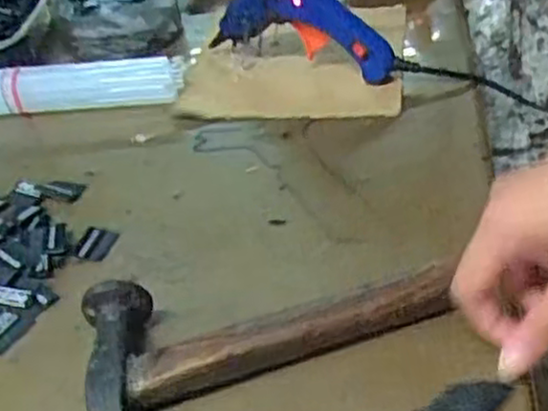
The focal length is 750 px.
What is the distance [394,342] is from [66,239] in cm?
20.5

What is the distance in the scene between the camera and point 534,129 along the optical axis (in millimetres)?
581

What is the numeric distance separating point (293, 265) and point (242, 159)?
102 mm

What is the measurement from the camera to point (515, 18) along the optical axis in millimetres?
566

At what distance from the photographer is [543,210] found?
300 millimetres

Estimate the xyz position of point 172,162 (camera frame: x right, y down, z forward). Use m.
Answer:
(-0.063, -0.028, 0.499)

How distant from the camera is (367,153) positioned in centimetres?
48.2

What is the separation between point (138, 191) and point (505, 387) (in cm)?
26.0

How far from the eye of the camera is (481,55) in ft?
2.006

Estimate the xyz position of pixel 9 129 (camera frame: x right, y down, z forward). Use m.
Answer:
(-0.190, -0.055, 0.586)

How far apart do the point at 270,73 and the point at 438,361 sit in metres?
0.293

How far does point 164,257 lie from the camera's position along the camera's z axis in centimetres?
43.7

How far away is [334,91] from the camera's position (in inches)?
21.13

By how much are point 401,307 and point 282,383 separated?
0.220 feet

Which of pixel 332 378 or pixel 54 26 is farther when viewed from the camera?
pixel 54 26

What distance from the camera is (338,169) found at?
473mm

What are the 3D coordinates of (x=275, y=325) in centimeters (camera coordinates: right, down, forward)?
(0.2, 5.7, 35.5)

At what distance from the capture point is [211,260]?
42.9 cm

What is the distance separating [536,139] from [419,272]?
0.275 meters
